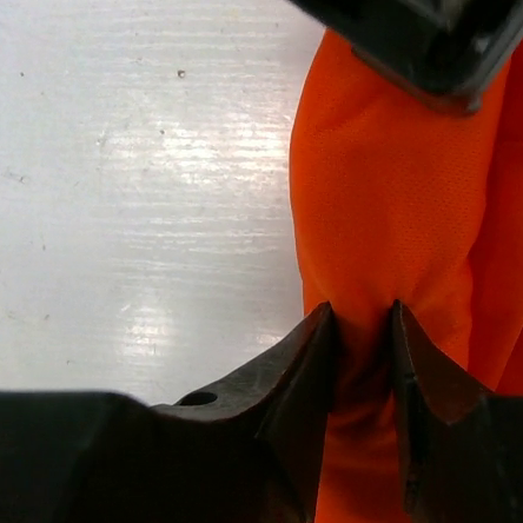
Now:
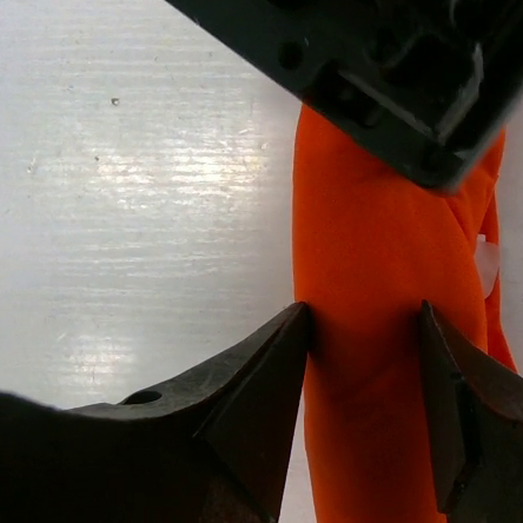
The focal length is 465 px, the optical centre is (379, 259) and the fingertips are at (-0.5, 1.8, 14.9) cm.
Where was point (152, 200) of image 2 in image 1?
[215, 175]
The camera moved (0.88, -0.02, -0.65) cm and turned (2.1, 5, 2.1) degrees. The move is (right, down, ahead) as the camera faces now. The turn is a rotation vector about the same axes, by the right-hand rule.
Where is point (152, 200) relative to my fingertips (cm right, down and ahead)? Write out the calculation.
In image 1: (215, 175)
Lens distortion: small, but there's too little parallax to triangulate reliably
Depth ≈ 17.8 cm
Right of the camera = (x − centre x) × depth ÷ focal length = (152 − 379) × 17.8 ÷ 465 = -8.7 cm
Down from the camera = (y − centre y) × depth ÷ focal length = (200 − 259) × 17.8 ÷ 465 = -2.3 cm
From the fingertips = (right, down, depth) − fingertips = (-8.7, -2.3, 17.8) − (-0.5, 1.8, 14.9) = (-8.2, -4.1, 2.9) cm
Between the fingers? no
